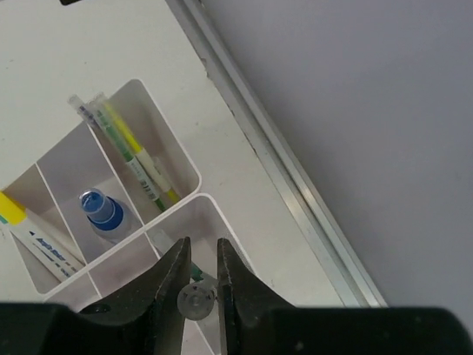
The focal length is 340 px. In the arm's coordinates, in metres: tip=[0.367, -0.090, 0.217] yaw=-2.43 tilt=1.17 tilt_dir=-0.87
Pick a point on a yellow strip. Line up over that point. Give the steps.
Yellow strip: at (7, 208)
Spot straight below the gripper: (203, 281)
Gap right in the image ≈ -0.145 m
Gap up in the image ≈ 0.043 m
Image right, in the arm's axes = (cos(yaw), sin(yaw)) = (cos(-2.43), sin(-2.43)) = (-0.757, -0.653)
Image up, in the arm's axes = (-sin(yaw), cos(yaw)) = (0.653, -0.757)
Move = gap right × image right + gap up × image up = -0.145 × (-0.757, -0.653) + 0.043 × (0.653, -0.757) = (0.138, 0.062) m
Goal = tip + move = (0.367, -0.090) + (0.138, 0.062) = (0.505, -0.028) m
Distance to move = √(0.138² + 0.062²) = 0.151 m
Lined up already (within 0.02 m)? 0.151 ≥ 0.02, so no
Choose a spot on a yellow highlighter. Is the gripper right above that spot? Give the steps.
Yellow highlighter: at (141, 152)
Spot straight below the gripper: (203, 281)
Gap right in the image ≈ -0.051 m
Gap up in the image ≈ 0.093 m
Image right, in the arm's axes = (cos(yaw), sin(yaw)) = (cos(-2.43), sin(-2.43)) = (-0.757, -0.653)
Image up, in the arm's axes = (-sin(yaw), cos(yaw)) = (0.653, -0.757)
Move = gap right × image right + gap up × image up = -0.051 × (-0.757, -0.653) + 0.093 × (0.653, -0.757) = (0.099, -0.037) m
Goal = tip + move = (0.367, -0.090) + (0.099, -0.037) = (0.466, -0.127) m
Distance to move = √(0.099² + (-0.037)²) = 0.106 m
Lined up (within 0.02 m)? 0.106 ≥ 0.02, so no
